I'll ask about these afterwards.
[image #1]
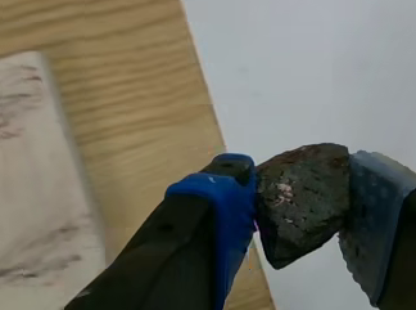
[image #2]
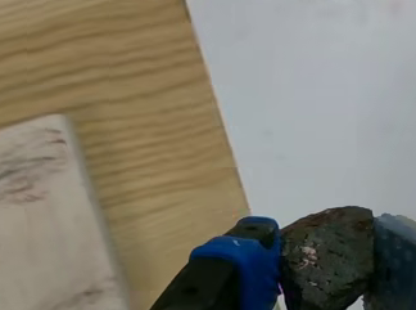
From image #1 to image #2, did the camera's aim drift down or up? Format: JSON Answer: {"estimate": "up"}
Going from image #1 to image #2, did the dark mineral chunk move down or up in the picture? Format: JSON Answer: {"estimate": "down"}
